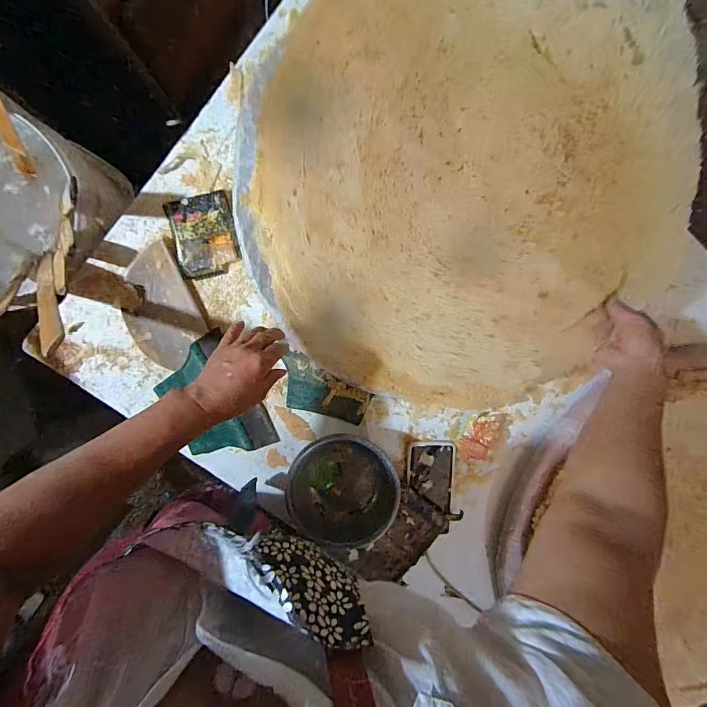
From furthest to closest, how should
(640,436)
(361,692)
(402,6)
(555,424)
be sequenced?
1. (555,424)
2. (402,6)
3. (640,436)
4. (361,692)

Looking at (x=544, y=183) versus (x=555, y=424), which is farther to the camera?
(x=555, y=424)

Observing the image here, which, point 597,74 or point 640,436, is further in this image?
point 597,74

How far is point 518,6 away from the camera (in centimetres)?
51.8

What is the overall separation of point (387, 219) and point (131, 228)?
0.371 meters

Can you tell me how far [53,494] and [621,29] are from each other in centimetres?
84.1

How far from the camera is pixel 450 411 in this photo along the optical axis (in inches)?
24.75

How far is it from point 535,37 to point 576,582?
2.204ft

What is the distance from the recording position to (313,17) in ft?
1.654

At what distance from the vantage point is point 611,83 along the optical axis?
53.9cm

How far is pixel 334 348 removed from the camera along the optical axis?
22.69 inches

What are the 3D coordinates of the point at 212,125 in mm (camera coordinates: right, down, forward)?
(-205, -330, 548)

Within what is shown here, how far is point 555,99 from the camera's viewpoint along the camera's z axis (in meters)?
0.531

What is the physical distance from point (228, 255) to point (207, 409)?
26.8 centimetres

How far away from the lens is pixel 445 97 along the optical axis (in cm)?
53.9

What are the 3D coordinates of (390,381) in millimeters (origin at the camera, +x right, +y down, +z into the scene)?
(58, 44, 587)

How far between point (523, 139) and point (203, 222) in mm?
472

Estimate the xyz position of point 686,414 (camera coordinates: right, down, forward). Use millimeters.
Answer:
(551, 101, 626)

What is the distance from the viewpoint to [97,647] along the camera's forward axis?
207 millimetres

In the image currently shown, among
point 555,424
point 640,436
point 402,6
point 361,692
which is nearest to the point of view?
point 361,692

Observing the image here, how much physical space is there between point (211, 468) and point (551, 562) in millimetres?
478

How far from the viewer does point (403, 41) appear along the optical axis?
52.7 cm

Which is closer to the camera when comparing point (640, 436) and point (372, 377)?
point (640, 436)
